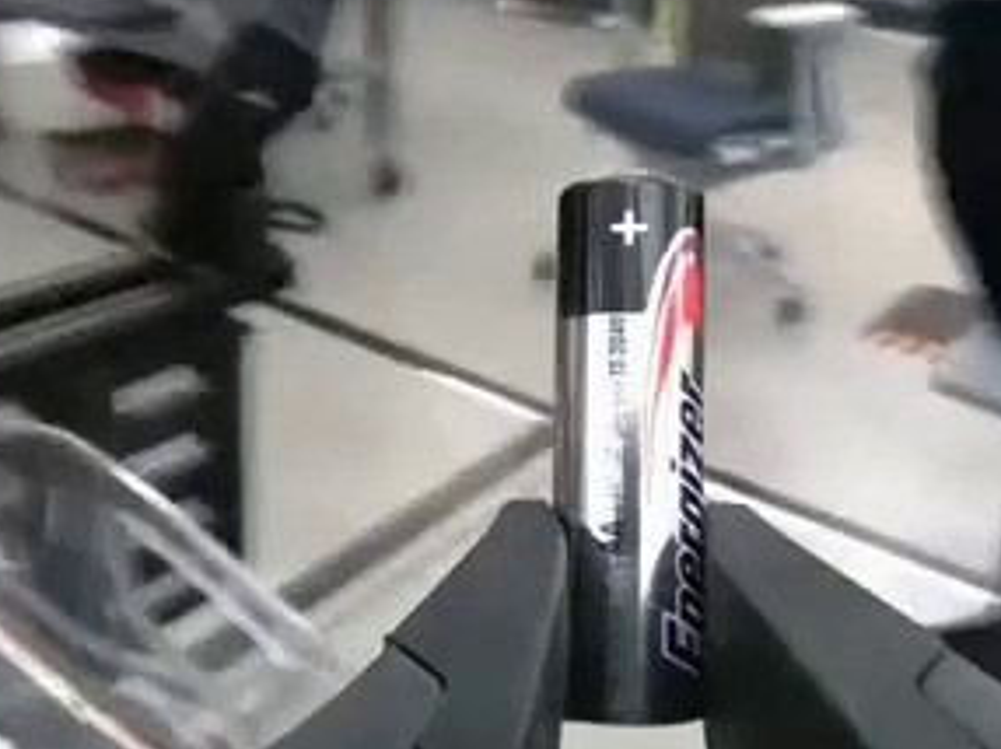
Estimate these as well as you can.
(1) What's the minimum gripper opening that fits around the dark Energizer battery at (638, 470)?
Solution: About 1.3 cm
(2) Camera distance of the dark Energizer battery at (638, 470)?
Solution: About 10.1 cm
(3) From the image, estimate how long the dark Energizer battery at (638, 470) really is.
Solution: About 4.9 cm
